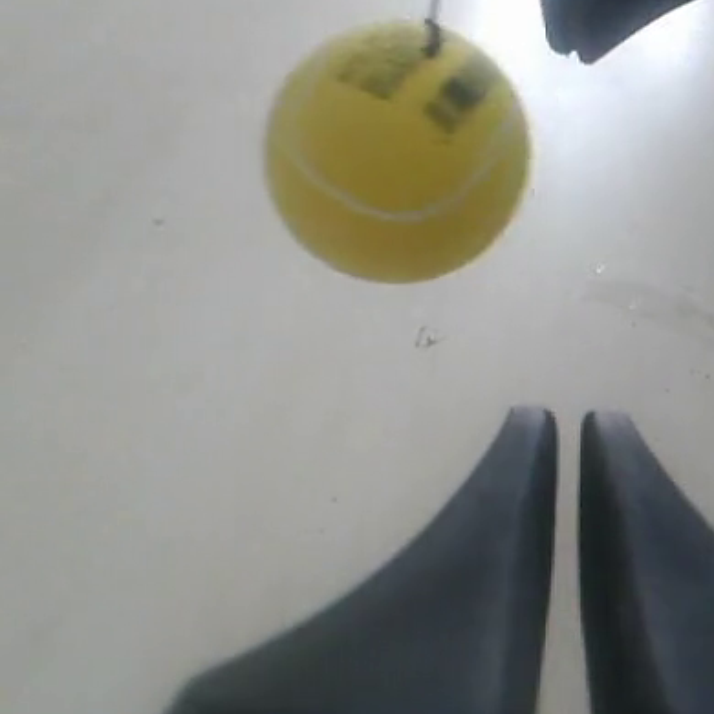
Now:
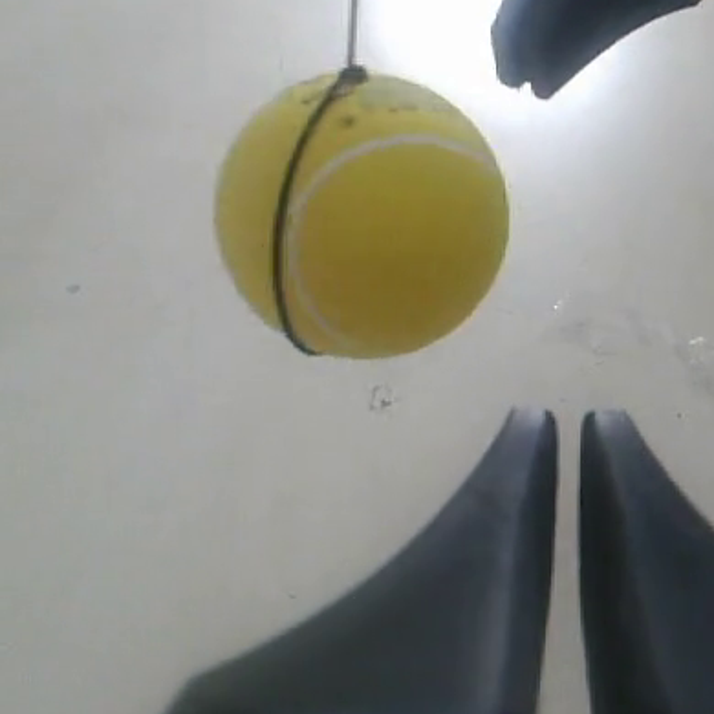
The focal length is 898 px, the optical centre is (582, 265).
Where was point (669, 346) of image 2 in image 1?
[704, 314]
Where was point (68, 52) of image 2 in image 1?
[170, 19]
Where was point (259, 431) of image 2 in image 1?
[315, 356]
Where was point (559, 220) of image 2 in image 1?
[608, 194]
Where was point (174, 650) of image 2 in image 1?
[225, 535]
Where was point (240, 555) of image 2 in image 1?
[290, 460]
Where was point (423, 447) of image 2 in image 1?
[463, 384]
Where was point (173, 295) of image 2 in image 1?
[247, 235]
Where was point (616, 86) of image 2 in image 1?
[675, 77]
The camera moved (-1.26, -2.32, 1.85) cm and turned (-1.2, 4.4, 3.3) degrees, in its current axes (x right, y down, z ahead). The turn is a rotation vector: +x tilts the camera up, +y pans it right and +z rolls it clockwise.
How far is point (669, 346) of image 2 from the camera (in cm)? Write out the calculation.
Match in image 1: (704, 314)
Lens distortion: small
Without the rotation = (704, 314) rotated by (1.2, -4.4, -3.3) degrees = (636, 290)
Shift in y = 290 − 346 = -56 px
Pixels from centre = 290 − 265 = 25 px
Depth = (focal length × move down − pixels from centre × move ahead) ÷ shift = (898 × (-2.32) − 25 × 1.85) ÷ (-56) = (-2083.36 − 46.25) ÷ (-56) = -2129.61 ÷ (-56) = 38.0 cm
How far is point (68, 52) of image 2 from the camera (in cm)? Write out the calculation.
Match in image 1: (170, 19)
Lens distortion: too large to triangulate
Estimated depth ≈ 45.9 cm
